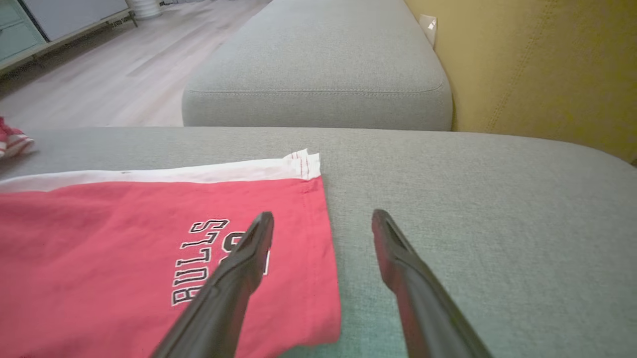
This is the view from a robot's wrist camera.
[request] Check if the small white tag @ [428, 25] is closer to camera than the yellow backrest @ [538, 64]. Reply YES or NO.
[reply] NO
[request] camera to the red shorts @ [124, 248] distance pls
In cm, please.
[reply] 15.8 cm
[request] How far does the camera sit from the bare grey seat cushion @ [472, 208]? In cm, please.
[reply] 19.4 cm
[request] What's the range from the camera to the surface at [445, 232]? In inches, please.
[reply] 7.1 in
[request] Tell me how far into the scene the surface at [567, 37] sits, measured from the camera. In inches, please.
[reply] 11.2 in
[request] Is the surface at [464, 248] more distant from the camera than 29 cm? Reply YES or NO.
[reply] NO
